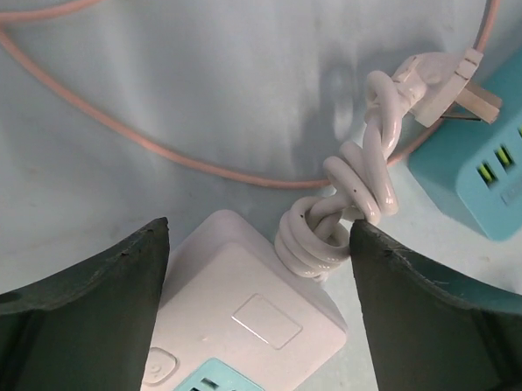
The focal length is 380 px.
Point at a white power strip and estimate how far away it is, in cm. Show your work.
Location: (250, 330)
Endpoints: (161, 300), (331, 300)
Size in pixels = 331 − 161 = 170 px
Real size ≈ 6.8 cm
Depth = focal length × real size / size in pixels = 380 × 6.8 / 170 = 15.2 cm
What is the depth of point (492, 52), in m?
0.166
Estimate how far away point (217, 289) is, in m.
0.135
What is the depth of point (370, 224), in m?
0.139
